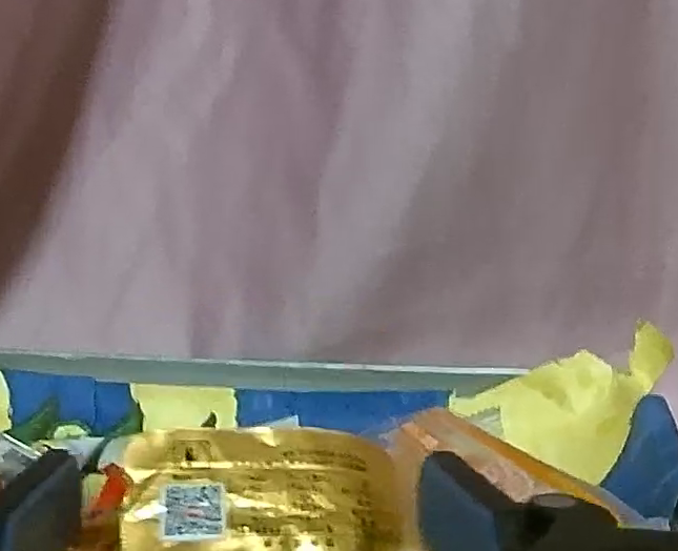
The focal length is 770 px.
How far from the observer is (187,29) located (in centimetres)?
43.7

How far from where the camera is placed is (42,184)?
1.497 ft

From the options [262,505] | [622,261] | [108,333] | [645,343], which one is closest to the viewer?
[262,505]

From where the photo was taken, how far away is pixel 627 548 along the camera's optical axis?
0.082m

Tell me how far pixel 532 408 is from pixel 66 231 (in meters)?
0.298

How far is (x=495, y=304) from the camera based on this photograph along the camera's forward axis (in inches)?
16.36

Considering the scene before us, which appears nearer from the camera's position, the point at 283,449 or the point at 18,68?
the point at 283,449

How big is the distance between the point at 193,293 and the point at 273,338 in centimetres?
5.4

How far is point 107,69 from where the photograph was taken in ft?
1.484

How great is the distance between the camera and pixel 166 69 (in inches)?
17.39

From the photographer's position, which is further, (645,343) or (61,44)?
(61,44)

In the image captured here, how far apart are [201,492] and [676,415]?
1.125 ft

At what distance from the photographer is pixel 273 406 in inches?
13.34

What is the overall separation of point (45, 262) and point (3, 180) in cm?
5.8

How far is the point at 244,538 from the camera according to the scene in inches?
5.75

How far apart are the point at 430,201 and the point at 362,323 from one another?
7.6 cm

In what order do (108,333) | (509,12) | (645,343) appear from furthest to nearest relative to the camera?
(108,333)
(509,12)
(645,343)

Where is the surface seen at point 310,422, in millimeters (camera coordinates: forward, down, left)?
(330, 63, 12)

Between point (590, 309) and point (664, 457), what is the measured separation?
0.640ft

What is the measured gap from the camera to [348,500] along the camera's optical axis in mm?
161

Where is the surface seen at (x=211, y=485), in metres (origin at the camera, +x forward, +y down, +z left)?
(0.156, 0.043, 0.026)

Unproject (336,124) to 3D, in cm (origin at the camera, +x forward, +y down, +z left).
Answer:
(39.7, -7.7, 0.0)
